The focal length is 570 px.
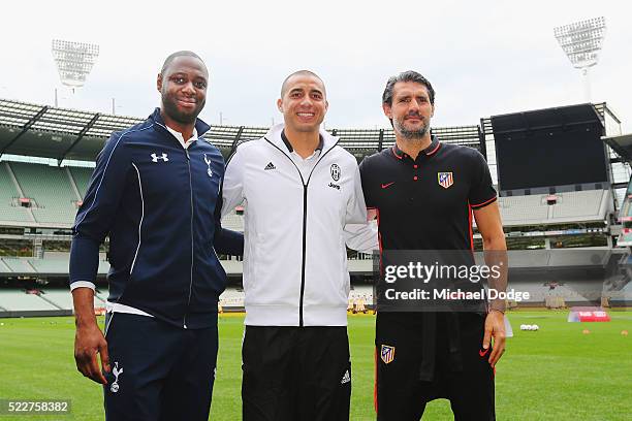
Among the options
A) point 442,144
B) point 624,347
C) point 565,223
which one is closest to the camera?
point 442,144

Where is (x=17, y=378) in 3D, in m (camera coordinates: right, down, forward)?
(-5.51, 3.09, 10.48)

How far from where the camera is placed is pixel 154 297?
317 centimetres

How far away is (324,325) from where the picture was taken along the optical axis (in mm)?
3195

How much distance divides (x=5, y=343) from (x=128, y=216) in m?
18.1

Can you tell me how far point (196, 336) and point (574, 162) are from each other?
5583cm

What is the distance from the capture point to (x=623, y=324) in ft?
77.3

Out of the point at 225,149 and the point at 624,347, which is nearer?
the point at 624,347

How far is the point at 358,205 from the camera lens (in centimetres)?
367

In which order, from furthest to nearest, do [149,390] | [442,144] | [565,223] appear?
1. [565,223]
2. [442,144]
3. [149,390]

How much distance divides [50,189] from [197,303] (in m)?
54.1

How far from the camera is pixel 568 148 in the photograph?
5216cm

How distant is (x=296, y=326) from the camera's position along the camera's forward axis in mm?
3164

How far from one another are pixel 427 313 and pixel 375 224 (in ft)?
2.43

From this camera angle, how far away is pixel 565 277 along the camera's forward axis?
4466cm

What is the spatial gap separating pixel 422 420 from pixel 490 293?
12.5 ft

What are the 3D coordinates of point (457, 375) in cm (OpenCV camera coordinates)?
(83, 96, 333)

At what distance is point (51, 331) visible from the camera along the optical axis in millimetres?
23875

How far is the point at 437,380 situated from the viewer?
337cm

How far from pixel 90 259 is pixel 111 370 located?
62 centimetres

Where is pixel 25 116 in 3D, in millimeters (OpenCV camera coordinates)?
(-21586, -7016, 42250)

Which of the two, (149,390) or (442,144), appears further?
(442,144)

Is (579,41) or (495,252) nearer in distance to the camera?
(495,252)
